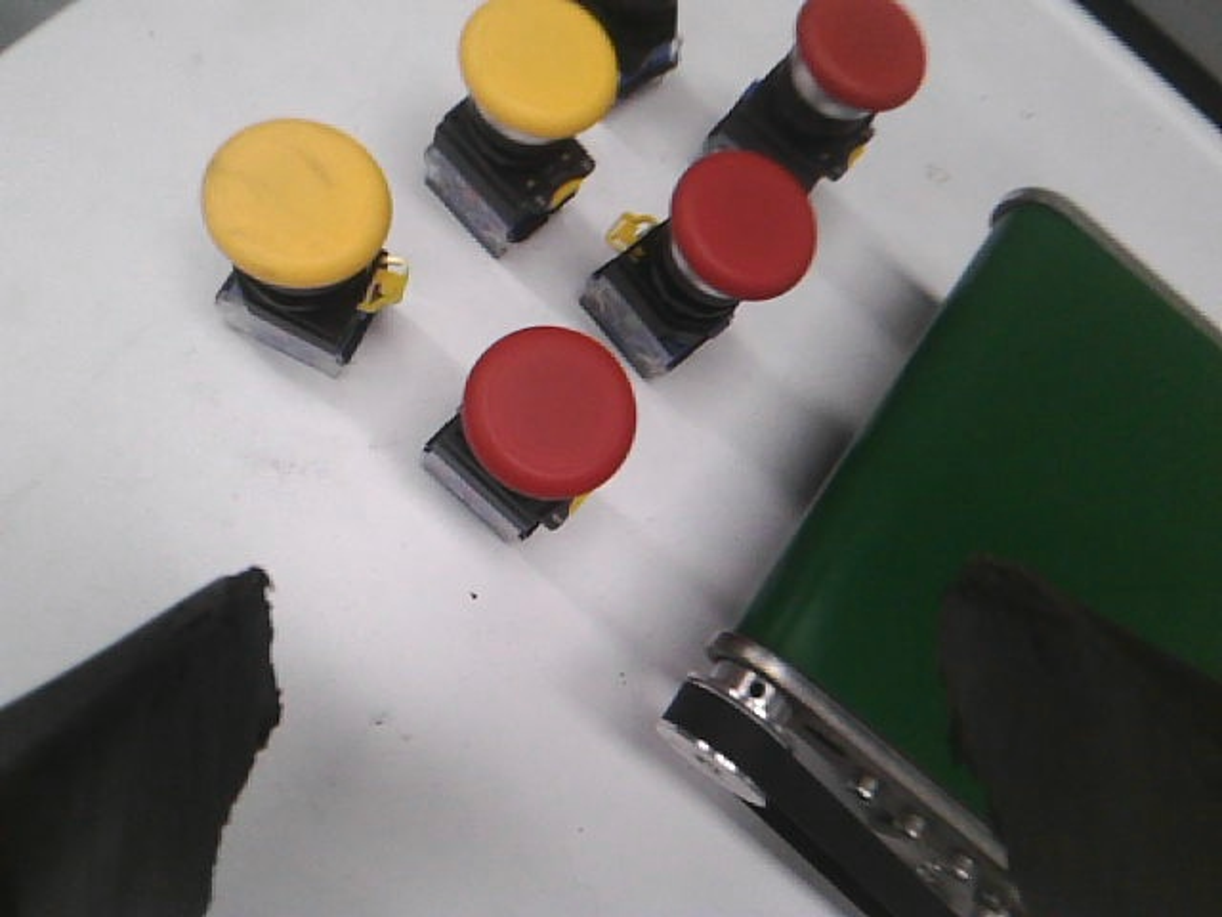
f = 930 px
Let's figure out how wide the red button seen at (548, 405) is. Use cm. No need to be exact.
4 centimeters
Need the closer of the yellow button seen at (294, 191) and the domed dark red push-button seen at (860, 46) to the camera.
The yellow button
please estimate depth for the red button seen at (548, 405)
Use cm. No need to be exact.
20 centimeters
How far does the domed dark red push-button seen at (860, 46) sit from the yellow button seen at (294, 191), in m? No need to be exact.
0.15 meters
